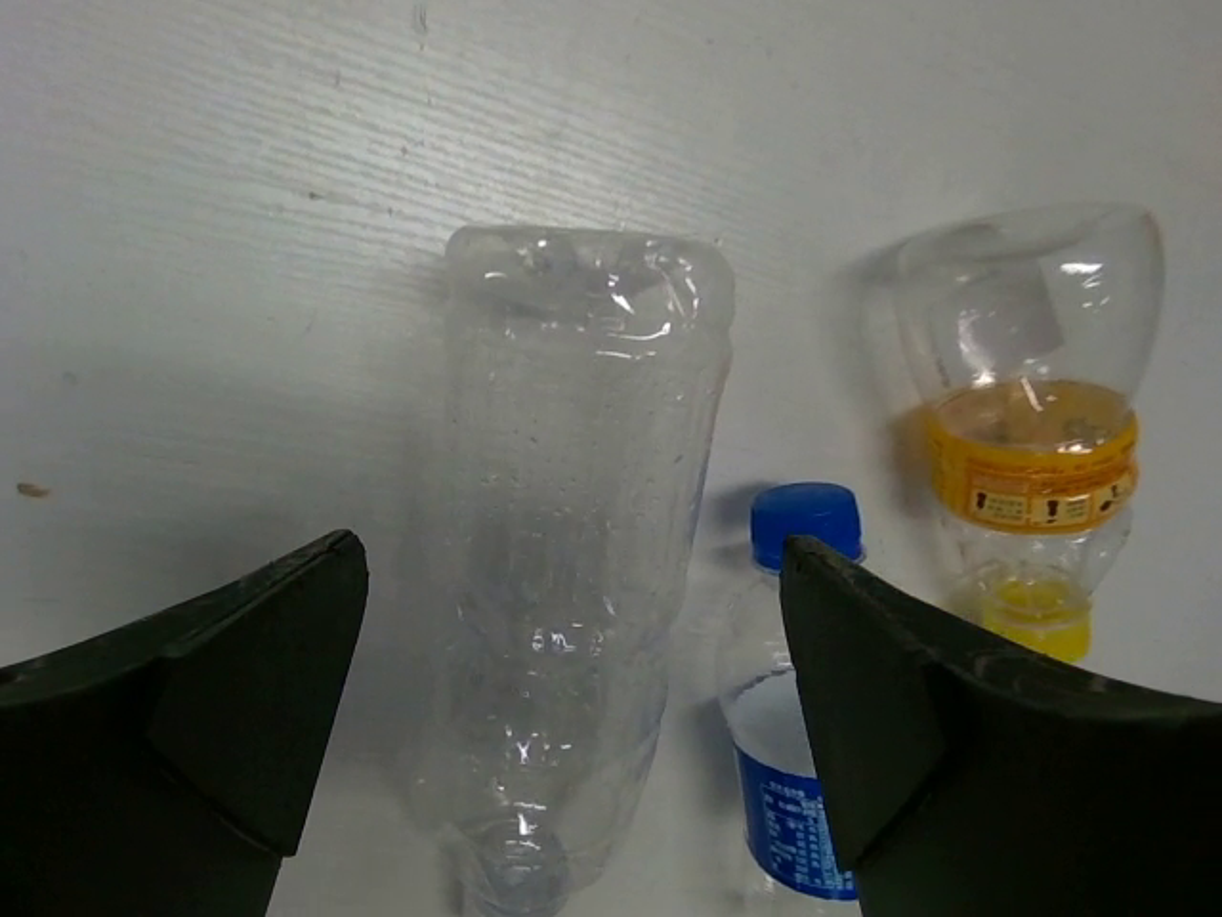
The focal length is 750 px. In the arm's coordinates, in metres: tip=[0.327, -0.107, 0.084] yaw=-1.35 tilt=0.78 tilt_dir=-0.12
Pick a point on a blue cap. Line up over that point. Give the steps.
Blue cap: pixel (821, 511)
Where the gripper would land: (501, 486)
Error right in the image ≈ 0.080 m
Error up in the image ≈ -0.005 m
Image right, in the arm's axes = (cos(yaw), sin(yaw)) = (cos(-1.35), sin(-1.35)) = (0.219, -0.976)
Image up, in the arm's axes = (-sin(yaw), cos(yaw)) = (0.976, 0.219)
Move = error right × image right + error up × image up = 0.080 × (0.219, -0.976) + (-0.005) × (0.976, 0.219) = (0.013, -0.079) m
Goal = tip + move = (0.327, -0.107) + (0.013, -0.079) = (0.340, -0.186) m
Distance to move = √(0.013² + (-0.079)²) = 0.080 m
Lined up to begin with (within 0.02 m)? 0.080 ≥ 0.02, so no
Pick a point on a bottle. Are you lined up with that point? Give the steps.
Bottle: pixel (1028, 306)
Where the gripper would land: (501, 486)
Error right in the image ≈ 0.158 m
Error up in the image ≈ 0.053 m
Image right, in the arm's axes = (cos(yaw), sin(yaw)) = (cos(-1.35), sin(-1.35)) = (0.219, -0.976)
Image up, in the arm's axes = (-sin(yaw), cos(yaw)) = (0.976, 0.219)
Move = error right × image right + error up × image up = 0.158 × (0.219, -0.976) + 0.053 × (0.976, 0.219) = (0.086, -0.143) m
Goal = tip + move = (0.327, -0.107) + (0.086, -0.143) = (0.413, -0.250) m
Distance to move = √(0.086² + (-0.143)²) = 0.167 m
Lined up (within 0.02 m)? 0.167 ≥ 0.02, so no
